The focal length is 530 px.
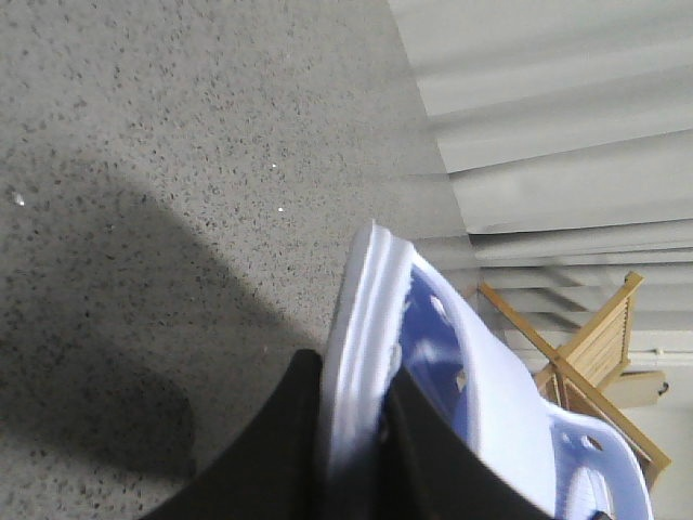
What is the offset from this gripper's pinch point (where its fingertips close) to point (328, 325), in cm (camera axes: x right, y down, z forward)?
(-1.3, 3.0, 26.7)

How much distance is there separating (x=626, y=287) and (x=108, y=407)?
0.901m

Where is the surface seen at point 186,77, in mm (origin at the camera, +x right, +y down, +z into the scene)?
(-76, -76, 254)

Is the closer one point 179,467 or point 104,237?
point 104,237

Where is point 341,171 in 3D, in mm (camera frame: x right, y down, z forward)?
(-4, -53, 422)

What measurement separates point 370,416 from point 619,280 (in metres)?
1.081

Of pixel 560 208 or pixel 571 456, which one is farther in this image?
pixel 560 208

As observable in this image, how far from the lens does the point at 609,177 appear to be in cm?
78.5

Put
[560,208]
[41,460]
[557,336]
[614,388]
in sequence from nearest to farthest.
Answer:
[41,460], [560,208], [557,336], [614,388]

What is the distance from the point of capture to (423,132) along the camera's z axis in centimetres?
67.8

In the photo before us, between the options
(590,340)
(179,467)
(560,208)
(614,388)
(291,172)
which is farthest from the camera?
(614,388)

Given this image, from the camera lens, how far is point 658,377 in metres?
1.410

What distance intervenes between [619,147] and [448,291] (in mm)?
693

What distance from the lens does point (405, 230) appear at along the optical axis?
57.8cm

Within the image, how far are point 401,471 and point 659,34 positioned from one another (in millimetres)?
640

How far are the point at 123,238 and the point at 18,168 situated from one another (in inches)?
1.89

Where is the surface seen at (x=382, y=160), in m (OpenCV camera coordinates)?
(0.035, -0.076, 0.520)

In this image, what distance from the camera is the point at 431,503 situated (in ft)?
0.211

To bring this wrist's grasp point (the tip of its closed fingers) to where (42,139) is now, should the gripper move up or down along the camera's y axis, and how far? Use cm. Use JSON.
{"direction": "up", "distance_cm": 6.7}

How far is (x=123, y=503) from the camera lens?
0.205 meters

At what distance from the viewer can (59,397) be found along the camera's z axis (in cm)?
18.3

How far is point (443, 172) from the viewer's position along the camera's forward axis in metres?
0.775

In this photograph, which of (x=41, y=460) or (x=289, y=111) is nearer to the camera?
(x=41, y=460)

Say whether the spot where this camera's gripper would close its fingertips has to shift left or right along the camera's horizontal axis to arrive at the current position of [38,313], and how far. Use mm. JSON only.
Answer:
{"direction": "left", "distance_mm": 101}

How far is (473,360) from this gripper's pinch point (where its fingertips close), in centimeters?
4.1

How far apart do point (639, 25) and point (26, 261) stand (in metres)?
0.617

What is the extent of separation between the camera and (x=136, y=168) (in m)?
0.222
